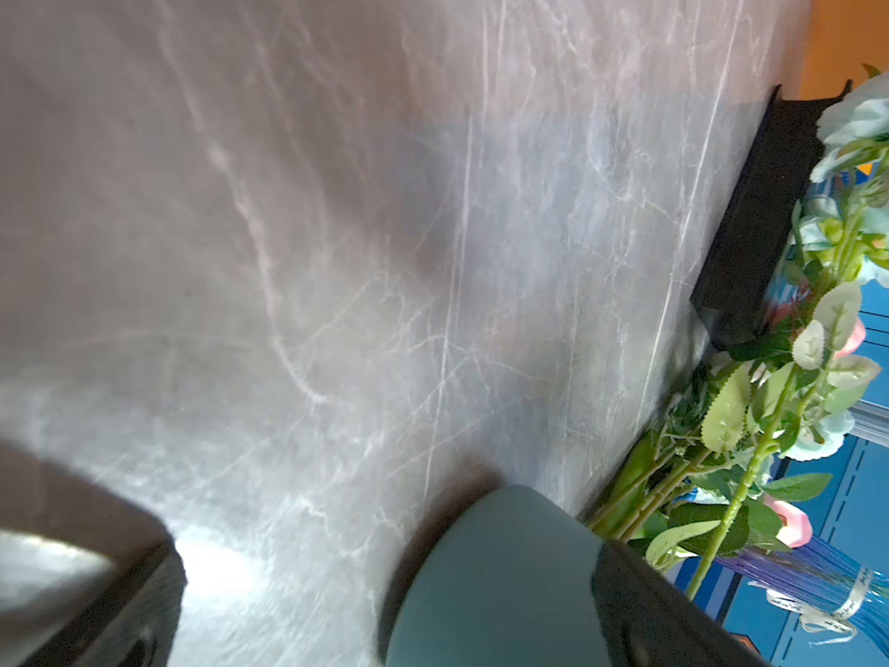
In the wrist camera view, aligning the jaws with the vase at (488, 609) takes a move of 3 centimetres right and 5 centimetres down.
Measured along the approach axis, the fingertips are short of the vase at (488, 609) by 2 centimetres.
